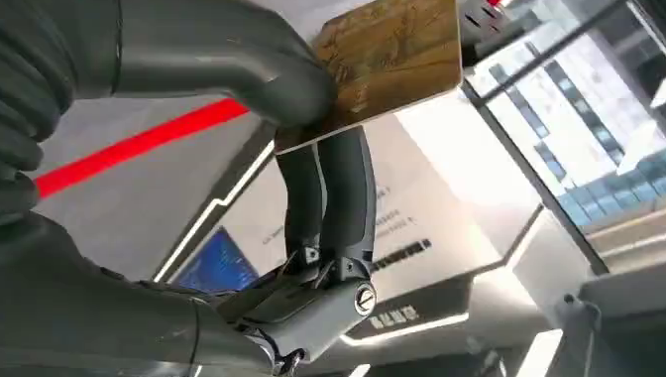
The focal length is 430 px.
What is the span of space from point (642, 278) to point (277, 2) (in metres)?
3.151

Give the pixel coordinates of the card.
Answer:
(386, 50)

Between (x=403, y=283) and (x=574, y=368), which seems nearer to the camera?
(x=574, y=368)

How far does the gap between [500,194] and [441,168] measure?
59.2 cm

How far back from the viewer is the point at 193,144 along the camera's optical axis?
11.337 ft

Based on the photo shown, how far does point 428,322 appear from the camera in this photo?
3.855 metres

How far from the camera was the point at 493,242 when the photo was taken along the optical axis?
10.102ft

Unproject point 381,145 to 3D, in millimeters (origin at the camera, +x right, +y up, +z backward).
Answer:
(375, 337, -3375)

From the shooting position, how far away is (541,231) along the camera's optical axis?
11.221 ft

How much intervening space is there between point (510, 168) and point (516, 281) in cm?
100.2

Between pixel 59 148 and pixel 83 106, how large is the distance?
0.347 meters

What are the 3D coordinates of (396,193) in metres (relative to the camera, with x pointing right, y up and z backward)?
(0.515, -0.045, -3.475)

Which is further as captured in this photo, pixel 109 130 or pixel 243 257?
pixel 243 257

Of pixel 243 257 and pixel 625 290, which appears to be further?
pixel 243 257

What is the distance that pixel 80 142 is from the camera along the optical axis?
7.851 ft

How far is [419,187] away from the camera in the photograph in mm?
3298

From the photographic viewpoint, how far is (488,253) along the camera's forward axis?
313.4cm

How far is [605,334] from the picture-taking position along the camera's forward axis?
10.365ft
